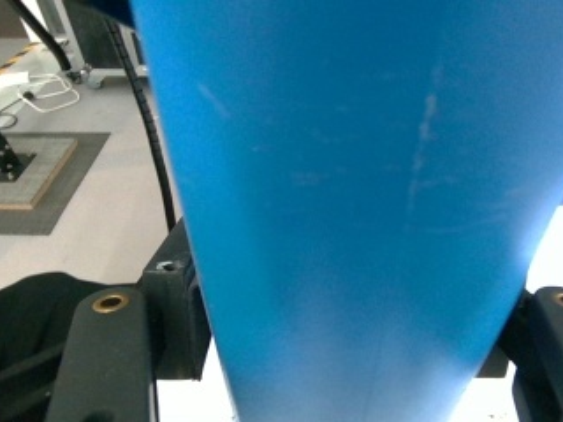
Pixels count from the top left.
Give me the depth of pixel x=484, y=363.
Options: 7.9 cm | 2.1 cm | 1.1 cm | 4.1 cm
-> 7.9 cm
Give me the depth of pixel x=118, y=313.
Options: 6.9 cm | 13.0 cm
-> 6.9 cm
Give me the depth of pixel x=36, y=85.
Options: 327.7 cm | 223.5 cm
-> 223.5 cm
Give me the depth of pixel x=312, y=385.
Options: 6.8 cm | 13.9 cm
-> 6.8 cm
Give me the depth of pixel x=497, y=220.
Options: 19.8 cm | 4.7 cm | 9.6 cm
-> 4.7 cm
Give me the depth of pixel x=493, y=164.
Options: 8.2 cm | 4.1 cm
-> 4.1 cm
